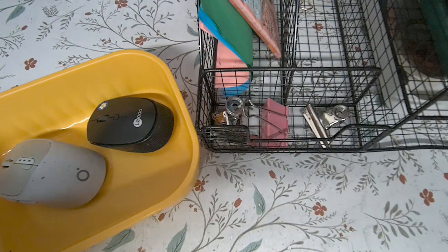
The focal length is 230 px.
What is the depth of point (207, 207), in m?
0.260
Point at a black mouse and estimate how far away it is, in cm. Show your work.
Pixel: (129, 123)
Opposite edges: (89, 118), (173, 129)
Size in the image = √((173 − 89)² + (129 − 118)²) = 85 px
Physical size ≈ 9.6 cm
Depth = focal length × physical size / size in the image = 230 × 9.6 / 85 = 26.0 cm
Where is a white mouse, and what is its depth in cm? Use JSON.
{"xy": [52, 173], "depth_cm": 22.3}
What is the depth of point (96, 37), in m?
0.334
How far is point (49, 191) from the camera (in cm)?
22.1
